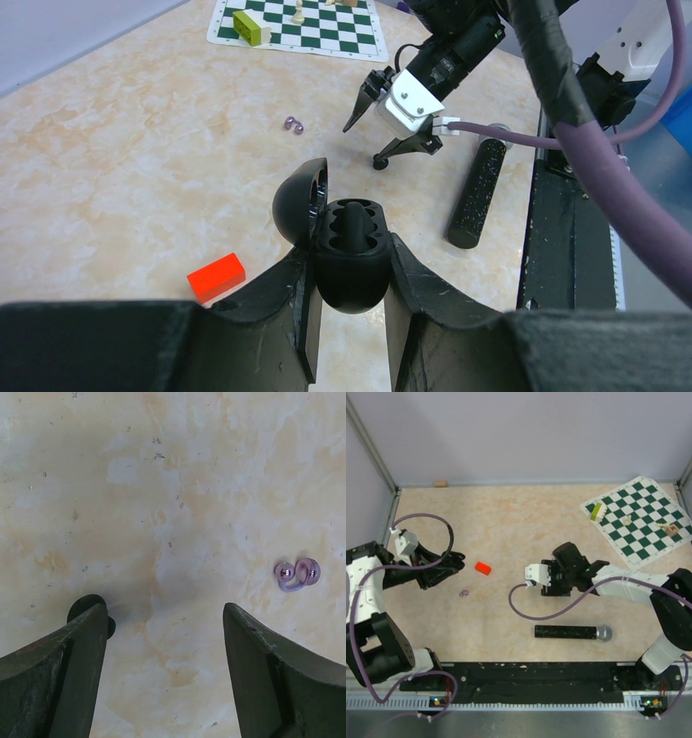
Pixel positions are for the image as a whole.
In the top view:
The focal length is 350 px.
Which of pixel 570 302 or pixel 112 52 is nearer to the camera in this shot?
pixel 570 302

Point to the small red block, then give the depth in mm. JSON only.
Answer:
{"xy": [216, 277], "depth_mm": 345}

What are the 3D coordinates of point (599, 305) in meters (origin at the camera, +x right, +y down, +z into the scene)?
(0.303, 0.133, 0.427)

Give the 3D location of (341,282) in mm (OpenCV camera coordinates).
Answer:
(-3, 25, 101)

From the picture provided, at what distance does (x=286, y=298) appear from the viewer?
0.258 ft

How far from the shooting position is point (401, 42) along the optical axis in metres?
0.732

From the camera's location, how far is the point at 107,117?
0.472 meters

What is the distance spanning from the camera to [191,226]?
399mm

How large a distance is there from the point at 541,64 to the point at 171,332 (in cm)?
7.3

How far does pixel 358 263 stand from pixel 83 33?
68.4cm

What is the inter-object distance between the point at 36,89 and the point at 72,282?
313 mm

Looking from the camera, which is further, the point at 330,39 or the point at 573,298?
the point at 330,39

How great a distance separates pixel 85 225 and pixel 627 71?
69.8cm

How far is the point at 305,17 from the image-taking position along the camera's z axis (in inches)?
28.37

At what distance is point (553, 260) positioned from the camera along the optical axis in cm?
45.9

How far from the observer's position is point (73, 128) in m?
0.450

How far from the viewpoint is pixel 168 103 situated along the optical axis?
507 millimetres

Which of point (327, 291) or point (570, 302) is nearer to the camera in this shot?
point (327, 291)
